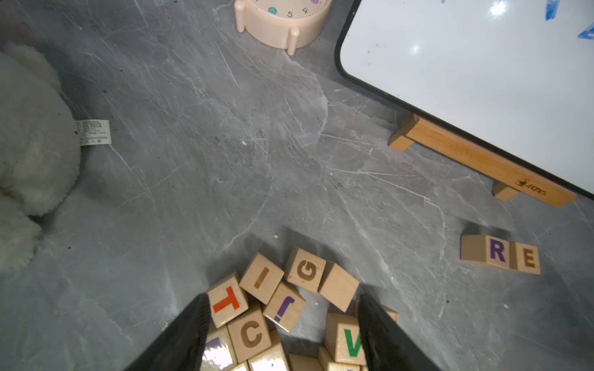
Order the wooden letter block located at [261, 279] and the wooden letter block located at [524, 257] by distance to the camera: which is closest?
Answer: wooden letter block located at [261, 279]
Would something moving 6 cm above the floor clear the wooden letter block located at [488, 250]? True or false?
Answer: True.
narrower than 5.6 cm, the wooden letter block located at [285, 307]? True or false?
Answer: True.
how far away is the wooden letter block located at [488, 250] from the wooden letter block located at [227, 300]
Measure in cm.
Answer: 27.6
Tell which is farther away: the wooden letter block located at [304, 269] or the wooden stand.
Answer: wooden stand
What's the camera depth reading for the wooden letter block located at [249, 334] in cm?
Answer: 17.3
